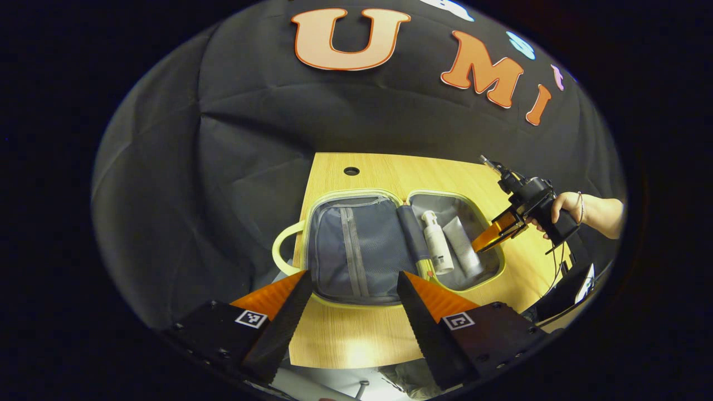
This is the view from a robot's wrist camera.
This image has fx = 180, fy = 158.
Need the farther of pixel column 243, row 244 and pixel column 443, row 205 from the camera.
pixel column 243, row 244

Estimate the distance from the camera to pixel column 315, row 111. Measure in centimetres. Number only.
50.9

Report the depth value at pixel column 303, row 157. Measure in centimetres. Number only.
68.6

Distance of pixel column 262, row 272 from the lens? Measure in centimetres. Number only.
92.3

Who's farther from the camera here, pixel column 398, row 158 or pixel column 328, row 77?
pixel column 398, row 158

